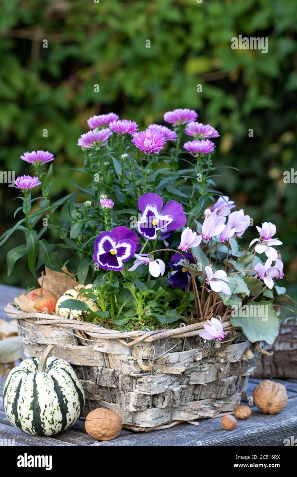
[INFO] range to the walnut located at column 103, row 424: 0.912 metres.
[INFO] range to the striped green and white pumpkin: 0.913 metres.
[INFO] range to the pink cyclamen flower located at column 150, row 262: 0.929 metres.
[INFO] range to the spot at pixel column 151, row 209: 0.939 metres.
